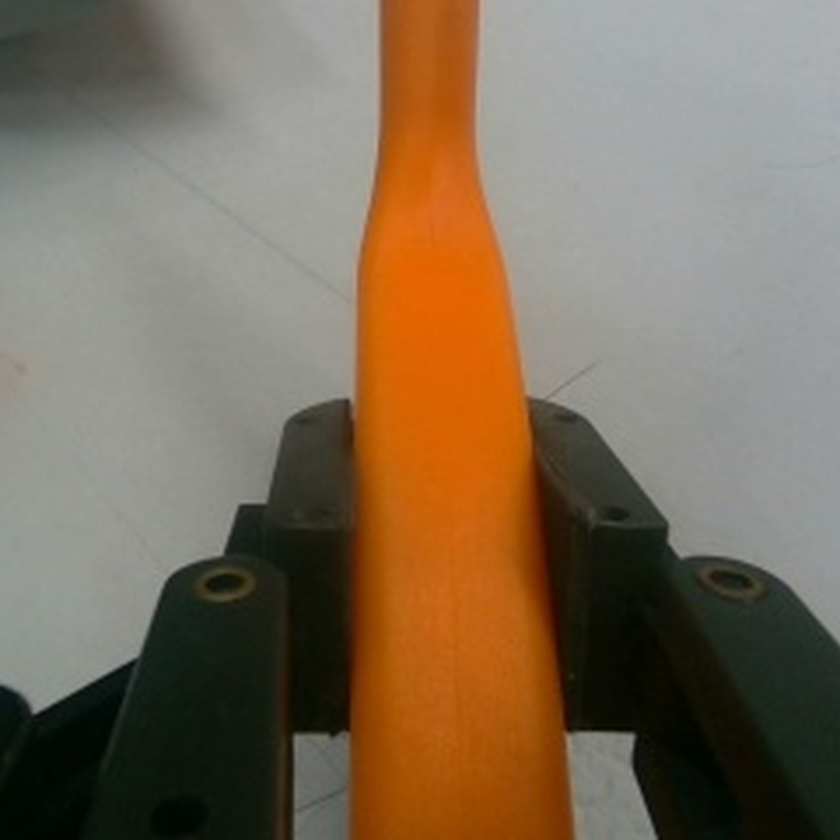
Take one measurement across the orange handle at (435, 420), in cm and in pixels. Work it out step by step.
Actual size ≈ 2.2 cm
Endpoints: (355, 420), (530, 420)
Size in pixels = 530 - 355 = 175 px
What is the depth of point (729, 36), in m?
0.30
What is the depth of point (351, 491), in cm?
8.4
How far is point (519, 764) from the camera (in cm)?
7.2
